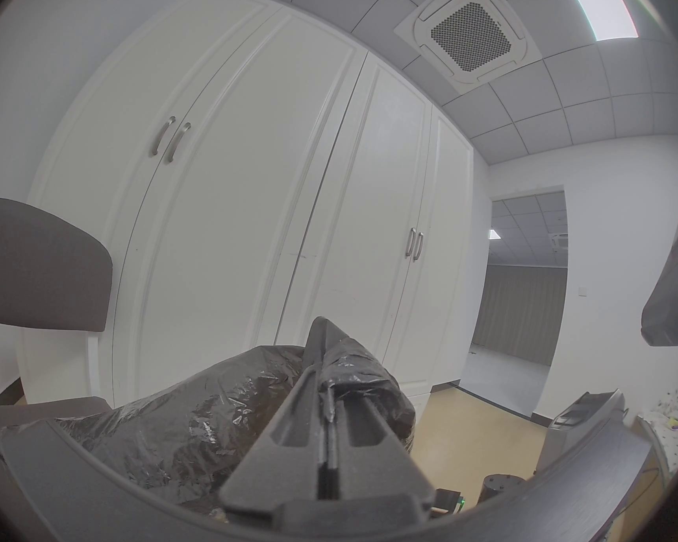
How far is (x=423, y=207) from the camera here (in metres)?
0.73

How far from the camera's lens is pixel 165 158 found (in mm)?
332

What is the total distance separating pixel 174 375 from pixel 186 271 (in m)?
0.26

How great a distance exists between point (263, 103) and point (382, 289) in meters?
0.66

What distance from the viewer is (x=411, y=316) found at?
2.431ft

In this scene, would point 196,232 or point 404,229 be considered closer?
point 196,232

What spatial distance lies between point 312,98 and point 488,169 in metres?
2.81

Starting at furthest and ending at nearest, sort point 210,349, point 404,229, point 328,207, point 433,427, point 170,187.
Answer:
point 433,427, point 404,229, point 328,207, point 210,349, point 170,187

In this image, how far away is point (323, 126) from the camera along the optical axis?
514 mm

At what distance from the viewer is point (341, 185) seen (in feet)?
1.83

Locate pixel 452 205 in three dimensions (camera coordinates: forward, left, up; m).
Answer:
(0.831, -0.513, 0.289)

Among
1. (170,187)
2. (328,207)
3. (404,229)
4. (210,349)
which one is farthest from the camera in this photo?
(404,229)

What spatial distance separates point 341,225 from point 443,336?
0.71 m

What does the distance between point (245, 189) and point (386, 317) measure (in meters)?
0.57

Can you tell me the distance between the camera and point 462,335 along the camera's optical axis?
2.00 metres

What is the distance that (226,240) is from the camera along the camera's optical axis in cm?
42.4

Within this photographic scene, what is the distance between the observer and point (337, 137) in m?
0.54

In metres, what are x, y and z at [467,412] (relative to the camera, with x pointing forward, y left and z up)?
(1.457, -1.175, -1.281)

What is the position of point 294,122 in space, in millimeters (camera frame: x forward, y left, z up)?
(473, 119, 411)

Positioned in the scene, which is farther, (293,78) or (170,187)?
(293,78)

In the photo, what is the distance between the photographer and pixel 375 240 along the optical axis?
630 mm

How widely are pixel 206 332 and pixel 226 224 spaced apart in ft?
0.85

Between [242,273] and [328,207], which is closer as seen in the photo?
[242,273]
